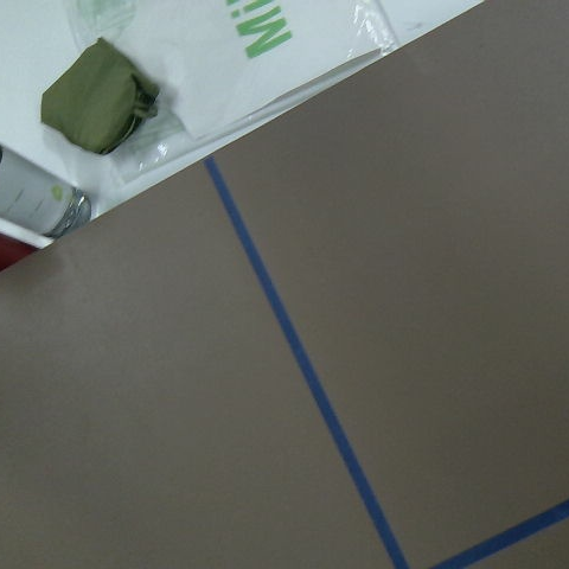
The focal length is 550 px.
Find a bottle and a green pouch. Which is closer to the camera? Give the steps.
Bottle: at (30, 198), depth ≈ 55.2 cm
Green pouch: at (101, 100), depth ≈ 60.7 cm
Depths: 55.2 < 60.7
Closer: bottle
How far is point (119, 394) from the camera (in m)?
0.467
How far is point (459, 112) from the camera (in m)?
0.471
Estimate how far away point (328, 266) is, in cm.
45.9
